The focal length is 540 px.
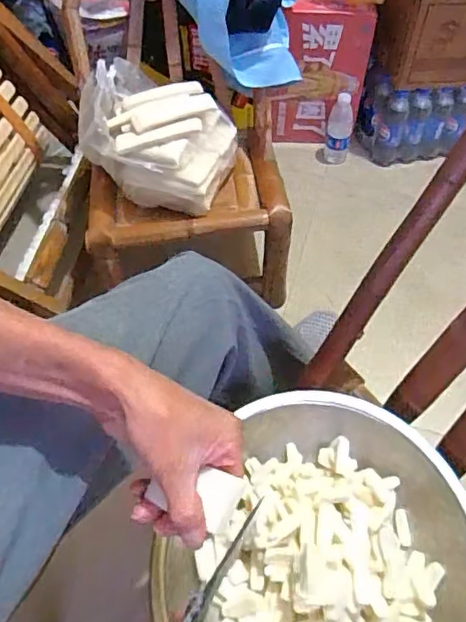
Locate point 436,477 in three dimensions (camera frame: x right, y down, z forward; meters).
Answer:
(0.251, 0.193, 0.692)

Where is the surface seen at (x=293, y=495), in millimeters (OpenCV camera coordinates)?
(75, 203, 683)

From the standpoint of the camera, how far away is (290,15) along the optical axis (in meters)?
1.095

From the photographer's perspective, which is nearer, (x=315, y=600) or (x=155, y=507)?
(x=155, y=507)

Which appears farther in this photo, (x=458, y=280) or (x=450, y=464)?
(x=458, y=280)

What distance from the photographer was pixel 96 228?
0.958 m

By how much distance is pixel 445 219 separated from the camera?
4.453ft

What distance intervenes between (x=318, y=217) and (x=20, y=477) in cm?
96.4

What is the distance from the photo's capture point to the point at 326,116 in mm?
1310

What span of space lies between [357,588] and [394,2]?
110.6cm

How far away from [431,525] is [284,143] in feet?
3.345

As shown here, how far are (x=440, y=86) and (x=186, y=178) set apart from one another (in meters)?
0.721

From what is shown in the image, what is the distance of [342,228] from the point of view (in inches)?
50.05

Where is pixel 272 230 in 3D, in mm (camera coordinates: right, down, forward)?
(75, -154, 970)

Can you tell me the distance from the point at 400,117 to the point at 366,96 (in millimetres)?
113

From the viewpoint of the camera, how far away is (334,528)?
0.649 meters

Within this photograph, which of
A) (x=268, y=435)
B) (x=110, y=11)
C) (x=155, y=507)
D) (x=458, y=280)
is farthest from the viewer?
(x=110, y=11)

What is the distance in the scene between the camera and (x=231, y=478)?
0.459m

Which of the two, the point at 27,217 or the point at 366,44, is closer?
the point at 366,44

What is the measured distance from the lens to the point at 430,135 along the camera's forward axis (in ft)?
4.179

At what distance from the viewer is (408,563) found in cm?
65.8

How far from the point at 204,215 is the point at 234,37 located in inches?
12.80

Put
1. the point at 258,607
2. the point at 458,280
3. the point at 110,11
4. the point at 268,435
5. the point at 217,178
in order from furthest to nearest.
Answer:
the point at 110,11 > the point at 458,280 > the point at 217,178 > the point at 268,435 > the point at 258,607
